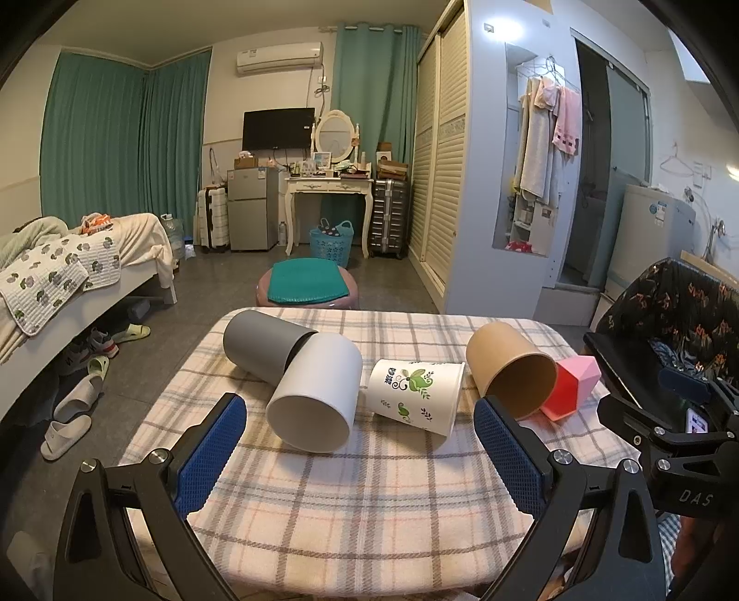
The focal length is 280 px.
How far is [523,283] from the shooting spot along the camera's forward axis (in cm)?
140.8

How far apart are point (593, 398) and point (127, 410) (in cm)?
132.2

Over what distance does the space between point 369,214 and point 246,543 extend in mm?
2417

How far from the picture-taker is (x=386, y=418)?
0.881ft

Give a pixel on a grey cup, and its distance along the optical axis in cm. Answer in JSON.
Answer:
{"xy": [259, 345], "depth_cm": 27.2}

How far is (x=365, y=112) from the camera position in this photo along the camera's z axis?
7.286ft

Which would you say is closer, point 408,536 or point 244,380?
point 408,536

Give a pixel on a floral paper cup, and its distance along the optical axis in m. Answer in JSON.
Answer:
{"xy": [418, 395], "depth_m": 0.227}

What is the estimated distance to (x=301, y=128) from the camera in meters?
2.282

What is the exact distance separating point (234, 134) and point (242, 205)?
89.6 centimetres

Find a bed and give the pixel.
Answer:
(69,277)

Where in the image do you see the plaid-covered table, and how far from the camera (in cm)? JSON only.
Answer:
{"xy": [369, 499], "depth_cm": 18.8}

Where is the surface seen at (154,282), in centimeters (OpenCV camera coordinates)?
(-125.2, -20.8, 140.1)

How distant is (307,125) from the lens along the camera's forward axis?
2.268m

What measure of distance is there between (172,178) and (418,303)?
3.114 metres

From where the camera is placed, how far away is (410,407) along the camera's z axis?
0.750 feet

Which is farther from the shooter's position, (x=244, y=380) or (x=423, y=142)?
(x=423, y=142)

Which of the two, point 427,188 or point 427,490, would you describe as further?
point 427,188

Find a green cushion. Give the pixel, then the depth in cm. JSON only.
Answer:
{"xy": [306, 287], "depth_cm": 65.3}

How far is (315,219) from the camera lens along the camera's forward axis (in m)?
2.626

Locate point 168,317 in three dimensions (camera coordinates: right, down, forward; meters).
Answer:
(-1.103, 0.006, 1.385)

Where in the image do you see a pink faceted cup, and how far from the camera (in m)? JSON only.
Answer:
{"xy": [575, 386], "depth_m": 0.226}

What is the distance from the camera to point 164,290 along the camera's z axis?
1443mm
